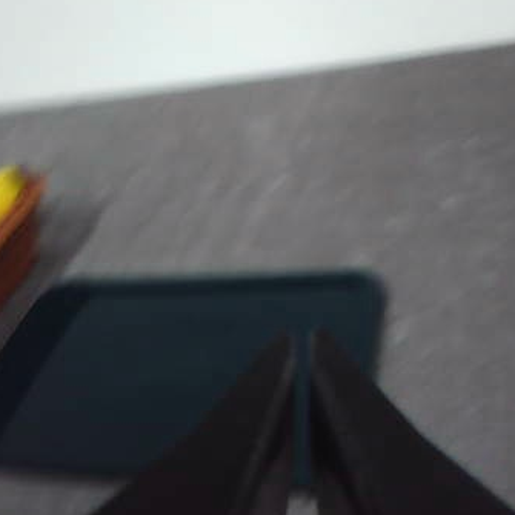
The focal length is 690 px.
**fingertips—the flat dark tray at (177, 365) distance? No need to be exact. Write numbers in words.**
thirty-four centimetres

